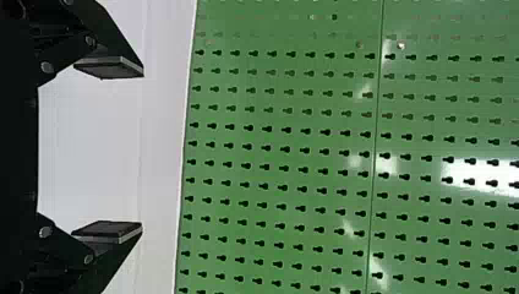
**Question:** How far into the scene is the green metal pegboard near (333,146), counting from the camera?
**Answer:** 26.4 in

